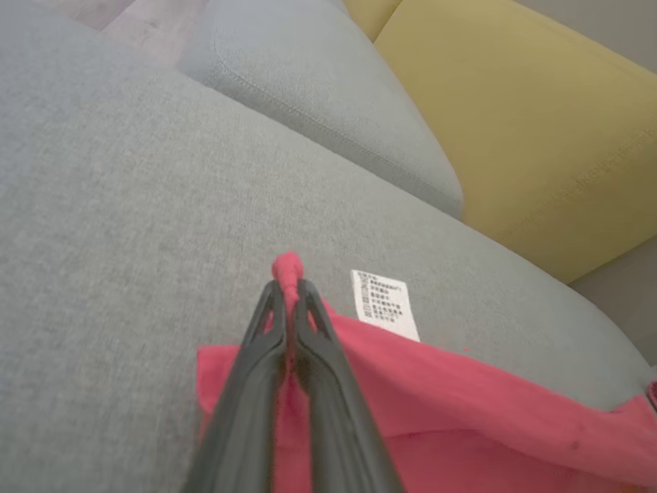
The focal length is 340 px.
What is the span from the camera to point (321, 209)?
24.7cm

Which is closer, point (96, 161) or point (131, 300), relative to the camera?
point (131, 300)

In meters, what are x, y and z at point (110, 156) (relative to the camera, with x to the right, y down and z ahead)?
(-0.115, -0.048, 0.165)

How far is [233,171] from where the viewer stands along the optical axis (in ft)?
0.712

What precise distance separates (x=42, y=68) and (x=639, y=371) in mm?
705

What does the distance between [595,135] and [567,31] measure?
325mm

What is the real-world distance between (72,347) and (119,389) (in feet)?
0.072

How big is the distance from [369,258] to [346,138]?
0.334 metres

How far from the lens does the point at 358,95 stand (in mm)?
591

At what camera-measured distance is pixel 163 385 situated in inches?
4.42

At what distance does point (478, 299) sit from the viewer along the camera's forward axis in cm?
29.6

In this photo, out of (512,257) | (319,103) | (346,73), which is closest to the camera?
(512,257)

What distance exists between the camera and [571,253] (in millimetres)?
714

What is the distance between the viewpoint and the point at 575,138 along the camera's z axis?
24.43 inches

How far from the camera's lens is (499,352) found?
26.1cm

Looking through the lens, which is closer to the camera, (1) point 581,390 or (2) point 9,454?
(2) point 9,454

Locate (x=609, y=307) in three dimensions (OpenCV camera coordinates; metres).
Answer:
(0.601, 0.131, 0.765)

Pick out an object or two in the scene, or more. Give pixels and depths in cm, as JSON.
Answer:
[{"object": "yellow back cushion", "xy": [534, 117], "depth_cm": 69.4}]
